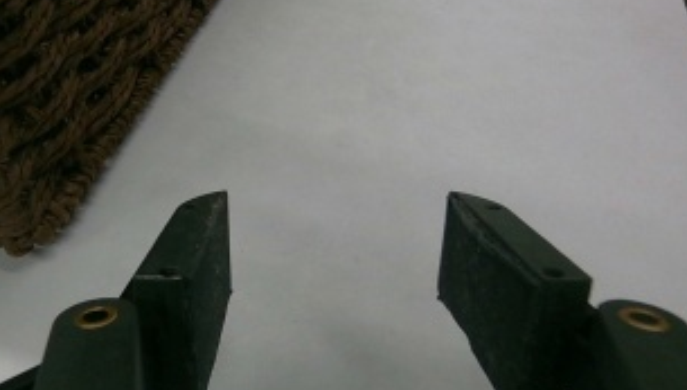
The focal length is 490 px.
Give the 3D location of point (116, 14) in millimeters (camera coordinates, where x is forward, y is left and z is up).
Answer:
(143, 69, 55)

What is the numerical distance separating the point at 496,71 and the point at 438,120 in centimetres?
4.5

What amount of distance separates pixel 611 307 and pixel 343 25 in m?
0.18

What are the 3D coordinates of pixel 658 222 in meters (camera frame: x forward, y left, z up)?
(0.172, -0.103, -0.009)

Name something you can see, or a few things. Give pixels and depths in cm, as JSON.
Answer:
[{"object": "white table", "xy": [449, 64], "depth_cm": 21.4}]

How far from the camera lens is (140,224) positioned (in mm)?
145

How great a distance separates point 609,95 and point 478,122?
0.06m

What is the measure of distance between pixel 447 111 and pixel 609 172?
6.1cm

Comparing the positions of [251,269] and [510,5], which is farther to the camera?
[510,5]

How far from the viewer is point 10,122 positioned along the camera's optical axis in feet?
0.36

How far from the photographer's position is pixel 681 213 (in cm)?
17.6

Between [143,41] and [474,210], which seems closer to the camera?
[474,210]

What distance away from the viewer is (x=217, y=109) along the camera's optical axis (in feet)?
0.59

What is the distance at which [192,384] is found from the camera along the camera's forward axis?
0.07 metres

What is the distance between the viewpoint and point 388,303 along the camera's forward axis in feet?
0.46

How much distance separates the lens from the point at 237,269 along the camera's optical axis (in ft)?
0.46

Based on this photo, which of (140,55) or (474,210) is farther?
(140,55)

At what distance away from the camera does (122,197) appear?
15.0cm
